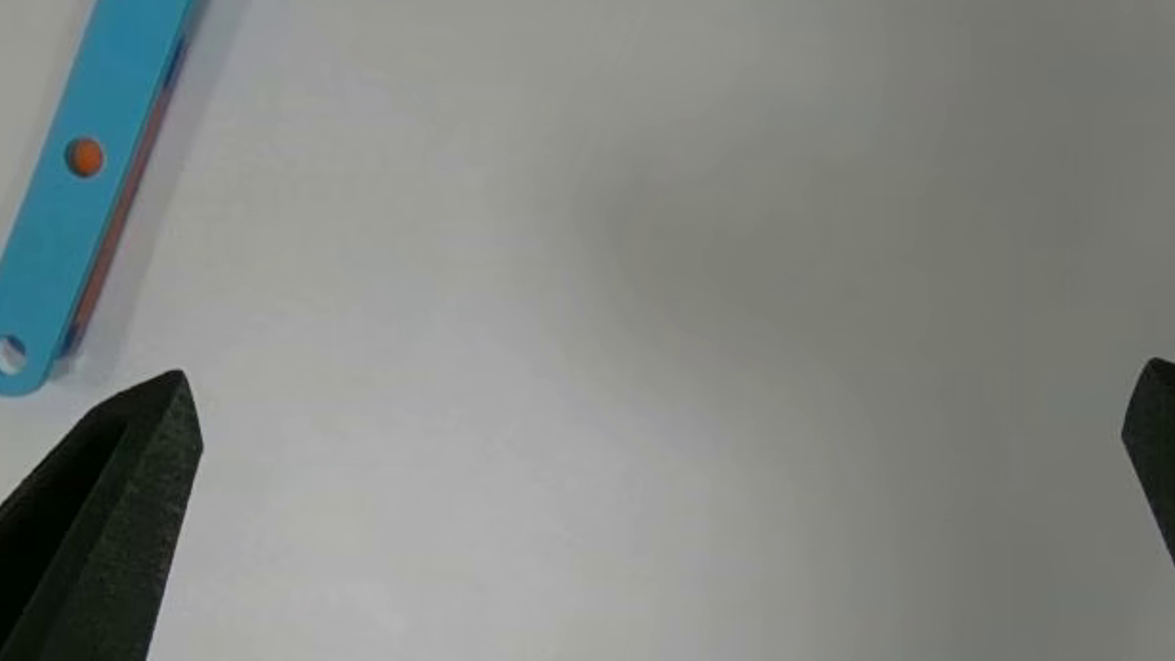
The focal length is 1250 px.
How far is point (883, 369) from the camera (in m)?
0.296
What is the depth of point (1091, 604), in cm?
29.8
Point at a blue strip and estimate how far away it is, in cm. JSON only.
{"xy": [138, 29], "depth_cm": 28.4}
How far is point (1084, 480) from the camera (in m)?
0.296
